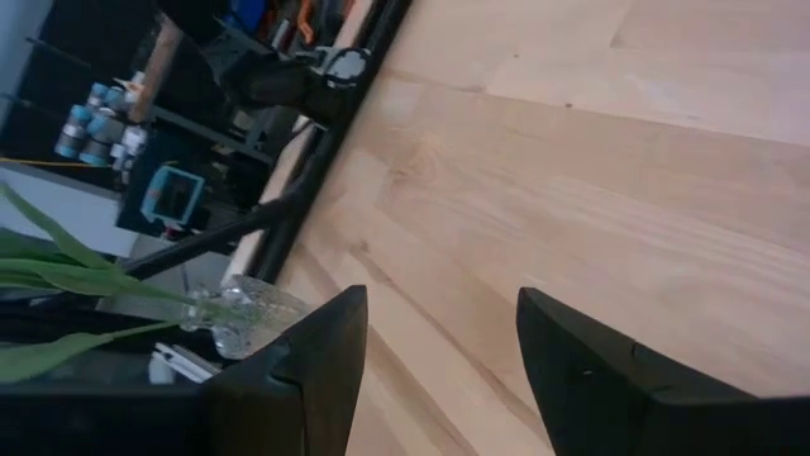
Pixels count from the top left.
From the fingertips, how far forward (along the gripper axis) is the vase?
25.4 cm.
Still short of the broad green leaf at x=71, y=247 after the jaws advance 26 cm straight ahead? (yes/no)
No.
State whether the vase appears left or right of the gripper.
Left.
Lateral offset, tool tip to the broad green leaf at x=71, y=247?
Left: 25.4 cm.
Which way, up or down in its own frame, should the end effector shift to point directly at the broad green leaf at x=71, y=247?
Down.
